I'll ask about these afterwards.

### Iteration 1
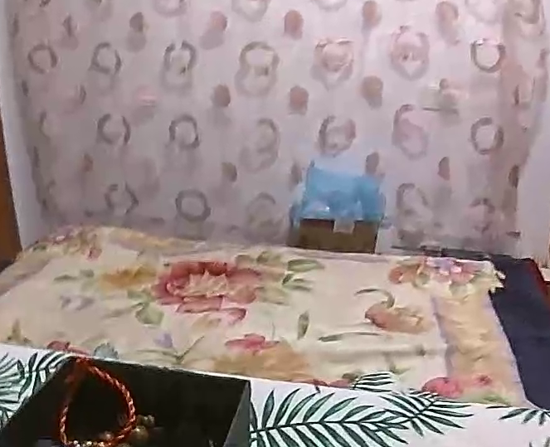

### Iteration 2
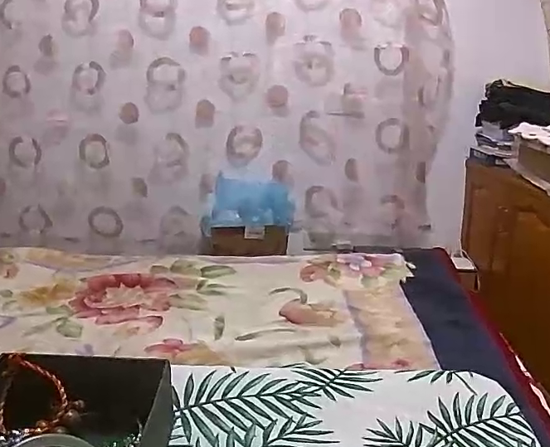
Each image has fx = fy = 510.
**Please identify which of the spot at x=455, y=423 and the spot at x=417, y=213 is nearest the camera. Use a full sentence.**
For the spot at x=455, y=423 versus the spot at x=417, y=213, closer to the camera is the spot at x=455, y=423.

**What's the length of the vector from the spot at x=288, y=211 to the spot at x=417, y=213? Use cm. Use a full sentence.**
The actual distance between the spot at x=288, y=211 and the spot at x=417, y=213 is close to 59.5 cm.

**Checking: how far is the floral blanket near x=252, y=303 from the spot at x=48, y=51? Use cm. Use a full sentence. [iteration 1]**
The distance of the floral blanket near x=252, y=303 from the spot at x=48, y=51 is about 163.7 cm.

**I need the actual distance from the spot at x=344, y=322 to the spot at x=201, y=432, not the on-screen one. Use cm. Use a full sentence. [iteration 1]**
A string stretched from the spot at x=344, y=322 to the spot at x=201, y=432 would measure 82.8 cm.

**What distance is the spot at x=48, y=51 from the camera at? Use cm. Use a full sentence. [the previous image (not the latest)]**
As far as I can tell, the spot at x=48, y=51 is 208.2 cm from the camera.

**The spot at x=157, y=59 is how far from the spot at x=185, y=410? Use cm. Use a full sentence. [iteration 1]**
A string stretched from the spot at x=185, y=410 to the spot at x=157, y=59 would measure 199.6 cm.

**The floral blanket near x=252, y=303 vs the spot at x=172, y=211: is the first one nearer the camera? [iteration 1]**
Yes.

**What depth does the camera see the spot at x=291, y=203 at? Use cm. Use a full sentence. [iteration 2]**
The z-distance from the camera to the spot at x=291, y=203 is 218.8 cm.

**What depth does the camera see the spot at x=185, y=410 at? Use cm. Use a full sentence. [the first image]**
The camera's distance to the spot at x=185, y=410 comes out to 30.6 cm.

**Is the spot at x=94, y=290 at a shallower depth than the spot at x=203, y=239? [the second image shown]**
Yes.

